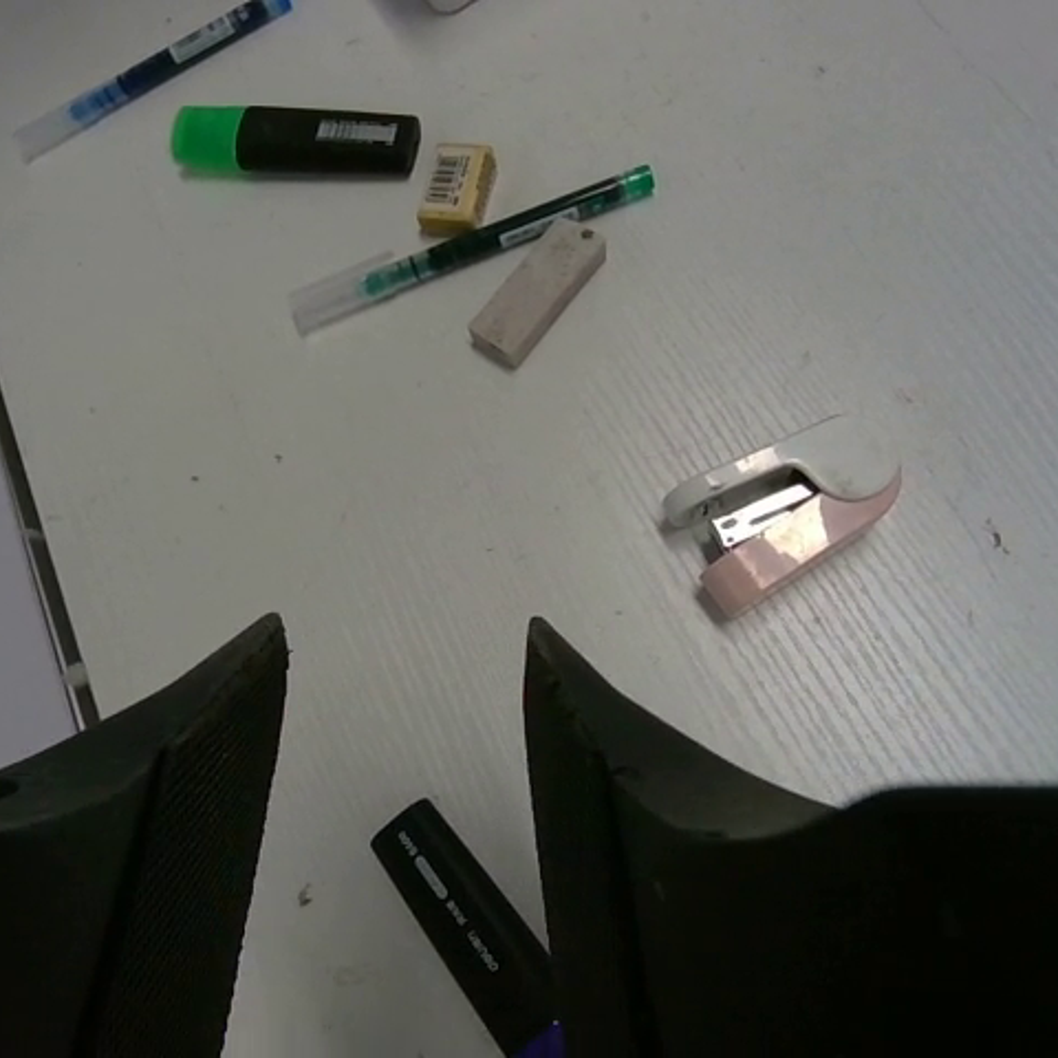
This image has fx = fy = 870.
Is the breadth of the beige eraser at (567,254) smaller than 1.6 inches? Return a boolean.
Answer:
true
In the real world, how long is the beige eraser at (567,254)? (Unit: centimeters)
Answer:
~6 centimeters
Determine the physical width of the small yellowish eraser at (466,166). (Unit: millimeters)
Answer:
~24 millimeters
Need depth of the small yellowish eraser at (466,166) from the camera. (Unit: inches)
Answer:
~13 inches
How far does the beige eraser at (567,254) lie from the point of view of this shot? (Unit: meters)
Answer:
~0.30 meters
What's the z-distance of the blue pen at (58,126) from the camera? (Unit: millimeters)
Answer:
~400 millimeters
